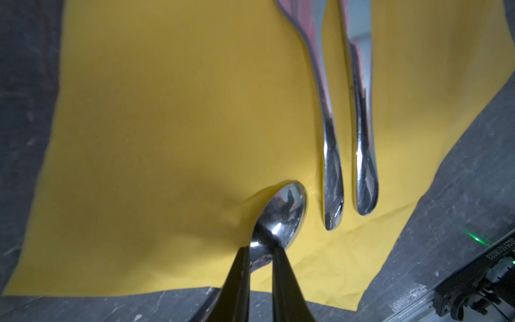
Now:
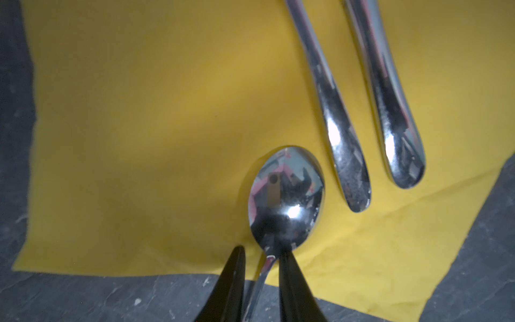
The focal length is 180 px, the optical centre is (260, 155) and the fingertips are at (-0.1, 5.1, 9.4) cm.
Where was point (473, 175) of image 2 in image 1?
[403, 205]
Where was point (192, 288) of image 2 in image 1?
[196, 297]
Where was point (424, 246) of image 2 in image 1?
[370, 251]
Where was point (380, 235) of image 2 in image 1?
[342, 246]
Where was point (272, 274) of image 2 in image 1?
[259, 282]
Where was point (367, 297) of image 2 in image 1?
[327, 293]
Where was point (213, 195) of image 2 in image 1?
[221, 219]
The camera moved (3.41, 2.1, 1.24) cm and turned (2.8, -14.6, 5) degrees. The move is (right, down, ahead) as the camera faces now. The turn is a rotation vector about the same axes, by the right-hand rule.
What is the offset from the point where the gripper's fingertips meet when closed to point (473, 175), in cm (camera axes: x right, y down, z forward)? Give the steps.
Match in image 1: (403, 205)
Lens distortion: small, but non-square pixels can throw off triangulation
Depth ≈ 9.1 cm
Right of the camera = (x − centre x) × depth ÷ focal length = (473 − 260) × 9.1 ÷ 180 = 10.8 cm
Down from the camera = (y − centre y) × depth ÷ focal length = (175 − 155) × 9.1 ÷ 180 = 1.0 cm
Offset = (right, down, depth) − fingertips = (10.8, 1.0, 9.1) − (-0.1, 5.1, 9.4) = (10.9, -4.1, -0.3) cm
Between the fingers? no
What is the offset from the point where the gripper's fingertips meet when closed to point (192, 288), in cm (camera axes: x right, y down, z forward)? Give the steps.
Match in image 1: (196, 297)
Lens distortion: small
Without the rotation = (196, 297) rotated by (-2.8, 14.6, -5) degrees = (255, 308)
Shift in x = 255 − 192 = 63 px
Pixels from centre = 255 − 260 = -5 px
Depth = (focal length × move right − pixels from centre × move ahead) ÷ shift = (180 × 3.41 − (-5) × 1.24) ÷ 63 = (613.8 − (-6.2)) ÷ 63 = 620 ÷ 63 = 9.8 cm
Right of the camera ≈ -3.7 cm
Down from the camera ≈ 6.8 cm
Offset = (right, down, depth) − fingertips = (-3.7, 6.8, 9.8) − (-0.1, 5.1, 9.4) = (-3.6, 1.7, 0.4) cm
Between the fingers? maybe
